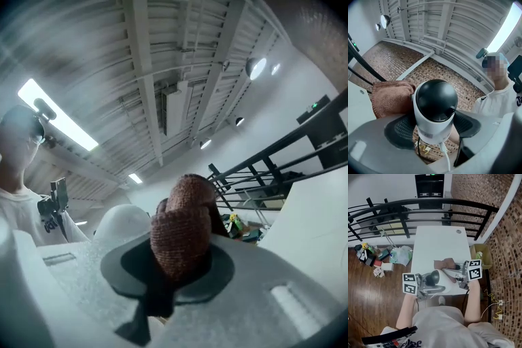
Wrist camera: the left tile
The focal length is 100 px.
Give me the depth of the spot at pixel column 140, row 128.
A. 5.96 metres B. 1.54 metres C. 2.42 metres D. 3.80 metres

C.

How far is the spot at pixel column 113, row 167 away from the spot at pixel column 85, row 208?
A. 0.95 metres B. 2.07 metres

B.

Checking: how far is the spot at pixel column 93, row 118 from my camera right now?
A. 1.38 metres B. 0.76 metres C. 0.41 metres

A.

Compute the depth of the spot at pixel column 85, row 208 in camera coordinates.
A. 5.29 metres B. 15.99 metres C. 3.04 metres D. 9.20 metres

C.

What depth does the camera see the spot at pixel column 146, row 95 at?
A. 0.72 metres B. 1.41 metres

B.

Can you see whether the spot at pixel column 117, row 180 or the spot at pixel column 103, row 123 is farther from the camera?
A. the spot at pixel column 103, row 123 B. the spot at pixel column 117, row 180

B.

